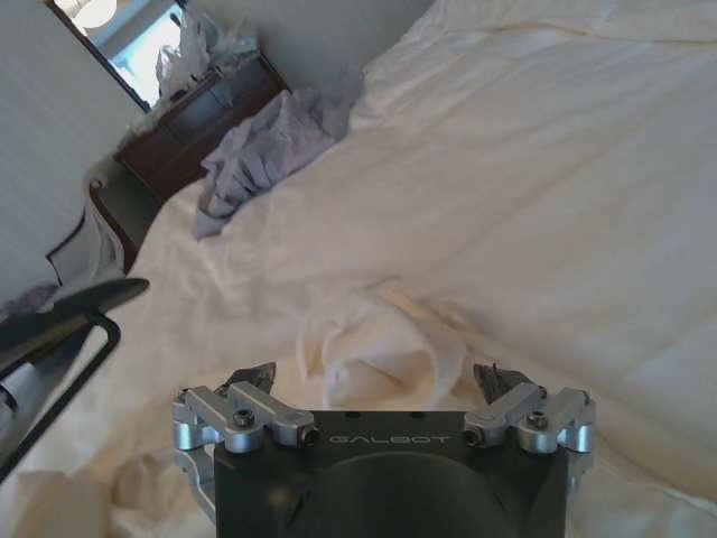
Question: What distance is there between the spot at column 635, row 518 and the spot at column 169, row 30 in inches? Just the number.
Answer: 136.6

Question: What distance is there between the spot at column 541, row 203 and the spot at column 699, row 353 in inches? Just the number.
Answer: 7.3

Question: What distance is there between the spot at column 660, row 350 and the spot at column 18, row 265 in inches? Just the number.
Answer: 170.5

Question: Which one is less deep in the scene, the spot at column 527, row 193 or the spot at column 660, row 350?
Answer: spot at column 660, row 350

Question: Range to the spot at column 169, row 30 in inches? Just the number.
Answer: 113.6

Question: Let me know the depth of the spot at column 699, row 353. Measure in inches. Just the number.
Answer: 8.8

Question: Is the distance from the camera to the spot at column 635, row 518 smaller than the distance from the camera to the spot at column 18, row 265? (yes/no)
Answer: Yes

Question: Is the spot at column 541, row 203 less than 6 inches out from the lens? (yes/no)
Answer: No

